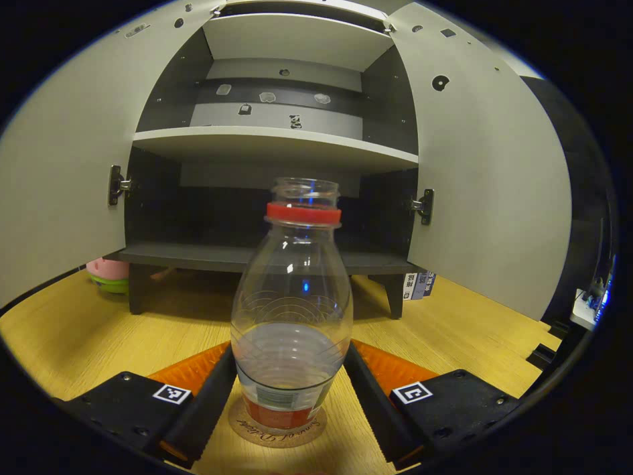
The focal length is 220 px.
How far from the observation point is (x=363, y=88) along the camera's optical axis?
20.22 inches

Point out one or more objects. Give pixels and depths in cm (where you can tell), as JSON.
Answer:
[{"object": "cabinet", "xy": [224, 220], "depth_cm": 49.5}, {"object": "round coaster", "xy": [276, 431]}, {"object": "wooden table", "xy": [67, 331]}]

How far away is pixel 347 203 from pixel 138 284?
20.01 inches

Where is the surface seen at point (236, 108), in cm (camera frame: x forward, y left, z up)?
(46.2, 21.0, 40.8)

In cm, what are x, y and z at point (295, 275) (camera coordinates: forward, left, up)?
(9.3, 0.9, -1.9)

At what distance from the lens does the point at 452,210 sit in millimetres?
253

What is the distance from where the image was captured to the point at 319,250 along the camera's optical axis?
9.9 cm

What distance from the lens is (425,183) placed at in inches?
12.05

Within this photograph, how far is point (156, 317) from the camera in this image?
0.865ft

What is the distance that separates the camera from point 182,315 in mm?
291

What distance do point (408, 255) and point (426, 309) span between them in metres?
0.194

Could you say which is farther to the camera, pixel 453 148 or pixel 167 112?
pixel 167 112

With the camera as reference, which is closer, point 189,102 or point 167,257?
point 167,257

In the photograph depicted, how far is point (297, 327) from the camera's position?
91 mm

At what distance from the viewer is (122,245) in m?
0.214

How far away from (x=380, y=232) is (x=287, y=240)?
14.94 inches

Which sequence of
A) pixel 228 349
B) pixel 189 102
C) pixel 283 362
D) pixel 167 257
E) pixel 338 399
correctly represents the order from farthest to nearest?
pixel 189 102, pixel 167 257, pixel 338 399, pixel 228 349, pixel 283 362

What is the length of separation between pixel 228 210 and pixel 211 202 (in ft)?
0.161
